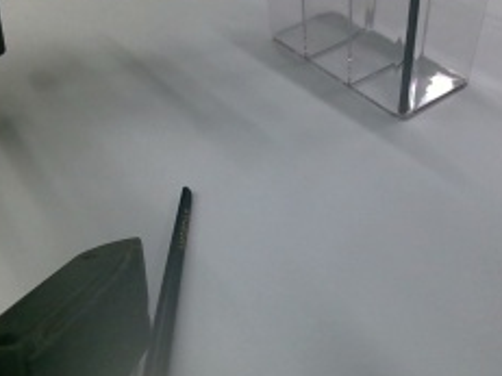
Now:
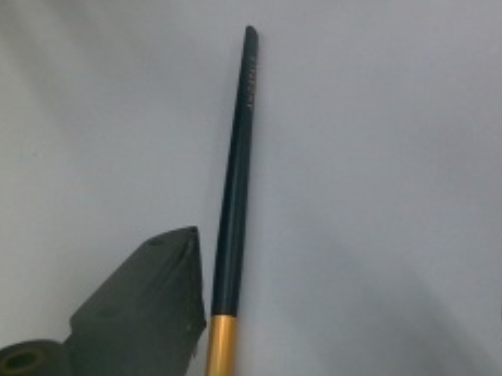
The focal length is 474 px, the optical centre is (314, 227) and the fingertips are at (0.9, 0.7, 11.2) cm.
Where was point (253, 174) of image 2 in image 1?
[183, 295]
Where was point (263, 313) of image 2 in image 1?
out of view
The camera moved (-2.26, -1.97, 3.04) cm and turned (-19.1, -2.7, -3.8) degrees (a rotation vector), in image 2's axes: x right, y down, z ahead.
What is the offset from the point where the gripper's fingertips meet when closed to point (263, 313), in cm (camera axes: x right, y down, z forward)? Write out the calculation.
Same point in image 1: out of view, so can't triangulate
Estimated depth ≈ 13.9 cm
Right of the camera = (x - centre x) × depth / focal length = (263 - 314) × 13.9 / 474 = -1.5 cm
Down from the camera = (y - centre y) × depth / focal length = (313 - 227) × 13.9 / 474 = 2.5 cm
From the fingertips = (right, down, depth) - fingertips = (-1.5, 2.5, 13.9) - (0.9, 0.7, 11.2) = (-2.4, 1.8, 2.7) cm
If I closed now, would that point be between the fingertips? no
